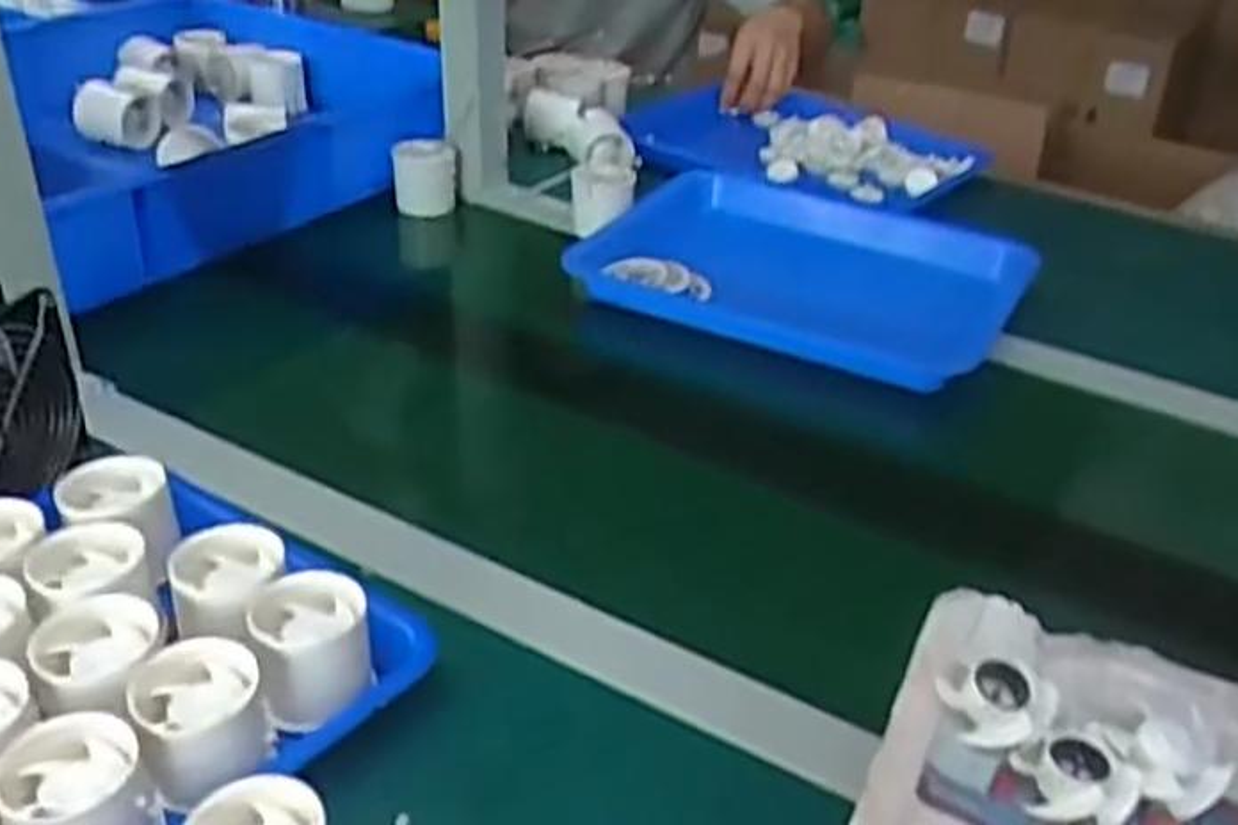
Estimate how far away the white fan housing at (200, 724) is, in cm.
51.0
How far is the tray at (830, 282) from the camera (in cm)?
101.9
